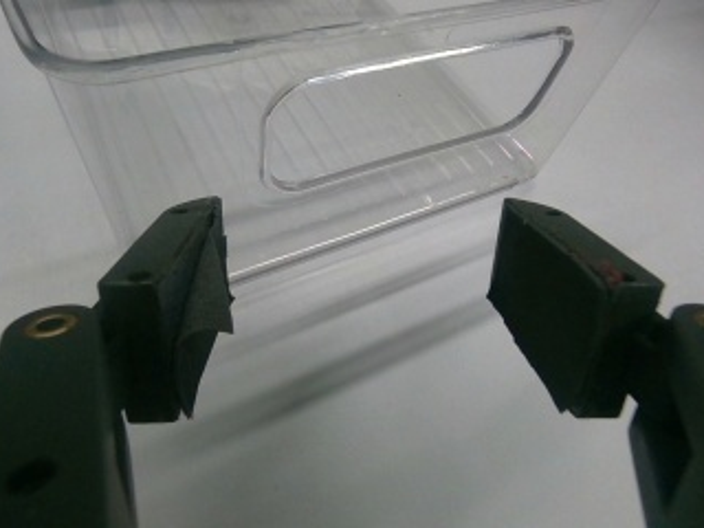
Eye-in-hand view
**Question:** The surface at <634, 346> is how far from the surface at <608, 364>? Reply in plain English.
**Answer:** Best guess: 0.5 centimetres.

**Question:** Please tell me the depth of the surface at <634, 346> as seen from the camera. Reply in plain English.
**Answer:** I'd estimate 7.8 centimetres.

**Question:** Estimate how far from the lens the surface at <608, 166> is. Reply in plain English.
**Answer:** 20.7 centimetres.

